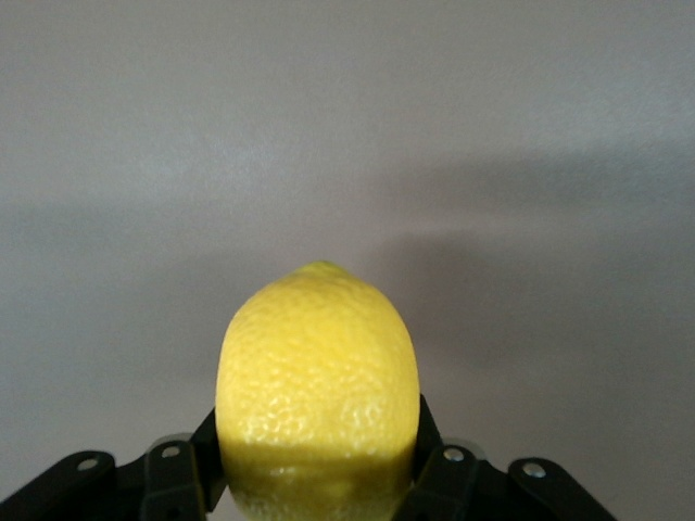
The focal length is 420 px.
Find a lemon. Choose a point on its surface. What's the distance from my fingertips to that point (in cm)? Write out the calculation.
Where the fingertips would meet: pixel (324, 424), depth ≈ 16.4 cm
Lemon: pixel (317, 401), depth ≈ 10.3 cm
Ahead = object depth − fingertip depth = 10.3 − 16.4 = -6.1 cm
Right of the fingertips ≈ 0.2 cm
Down from the fingertips ≈ -2.9 cm
Total distance = √(ahead² + right² + down²) = √((-6.1)² + 0.2² + (-2.9)²) = 6.8 cm
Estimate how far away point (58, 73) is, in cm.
25.1
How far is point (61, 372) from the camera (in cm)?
29.4
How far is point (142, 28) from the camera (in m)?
0.242
